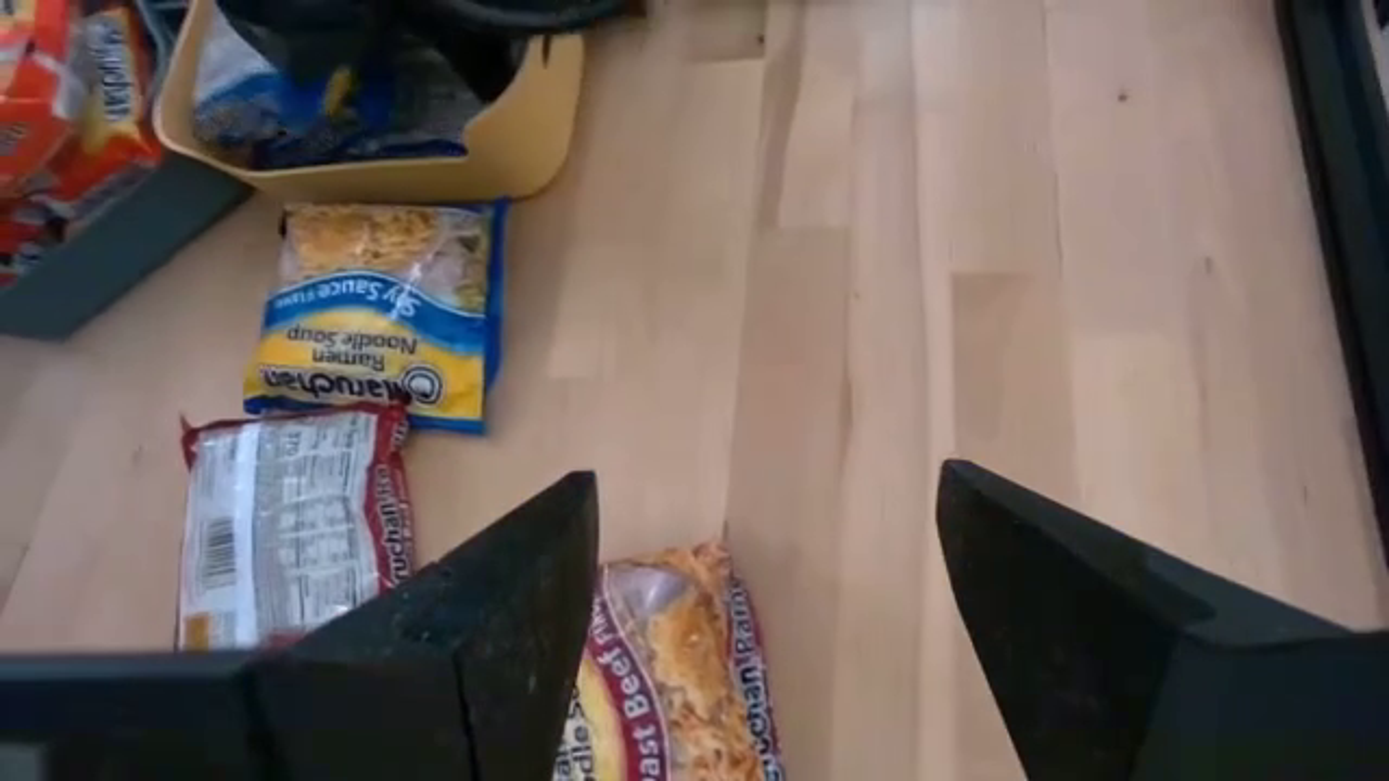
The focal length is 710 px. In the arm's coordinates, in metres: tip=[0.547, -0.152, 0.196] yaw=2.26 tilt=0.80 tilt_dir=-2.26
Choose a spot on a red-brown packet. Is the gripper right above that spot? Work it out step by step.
Red-brown packet: pixel (663, 651)
Spot straight below the gripper: (814, 633)
Gap right in the image ≈ -0.055 m
Gap up in the image ≈ -0.009 m
Image right, in the arm's axes = (cos(yaw), sin(yaw)) = (cos(2.26), sin(2.26)) = (-0.636, 0.772)
Image up, in the arm's axes = (-sin(yaw), cos(yaw)) = (-0.772, -0.636)
Move = gap right × image right + gap up × image up = -0.055 × (-0.636, 0.772) + (-0.009) × (-0.772, -0.636) = (0.042, -0.037) m
Target = tip + move = (0.547, -0.152) + (0.042, -0.037) = (0.589, -0.189) m
Length of the move = √(0.042² + (-0.037)²) = 0.056 m
Lined up (within 0.02 m)? 0.056 ≥ 0.02, so no
